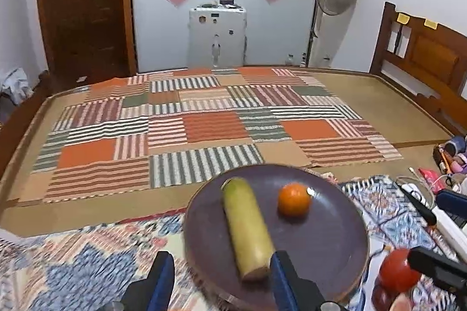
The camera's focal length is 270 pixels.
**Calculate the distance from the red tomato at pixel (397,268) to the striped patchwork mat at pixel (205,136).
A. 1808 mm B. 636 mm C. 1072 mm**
B

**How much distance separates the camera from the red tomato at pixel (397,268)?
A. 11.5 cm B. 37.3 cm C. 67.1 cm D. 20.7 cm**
D

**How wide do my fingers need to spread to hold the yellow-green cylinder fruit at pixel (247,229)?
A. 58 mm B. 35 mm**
B

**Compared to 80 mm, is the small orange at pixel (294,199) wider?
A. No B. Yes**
A

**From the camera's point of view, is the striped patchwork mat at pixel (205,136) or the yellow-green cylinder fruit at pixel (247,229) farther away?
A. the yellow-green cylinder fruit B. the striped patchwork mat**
B

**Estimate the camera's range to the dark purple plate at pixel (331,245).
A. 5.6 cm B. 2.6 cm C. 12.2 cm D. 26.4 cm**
D

